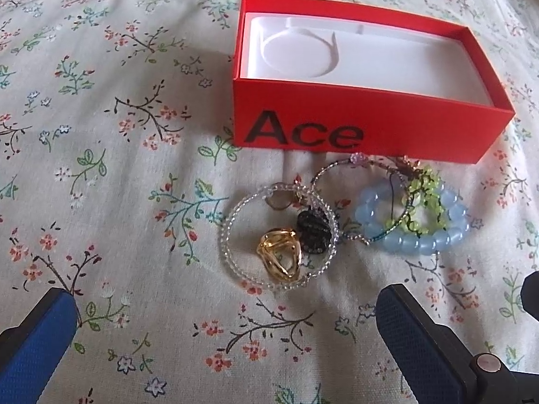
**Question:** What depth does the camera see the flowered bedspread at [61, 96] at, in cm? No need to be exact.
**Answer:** ~24 cm.

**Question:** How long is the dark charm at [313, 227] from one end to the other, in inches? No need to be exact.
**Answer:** ~1 in.

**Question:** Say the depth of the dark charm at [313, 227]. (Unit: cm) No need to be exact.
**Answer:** ~18 cm.

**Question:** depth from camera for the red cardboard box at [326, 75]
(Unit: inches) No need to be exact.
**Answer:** ~8 in.

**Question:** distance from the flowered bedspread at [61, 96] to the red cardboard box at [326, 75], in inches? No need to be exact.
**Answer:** ~8 in.

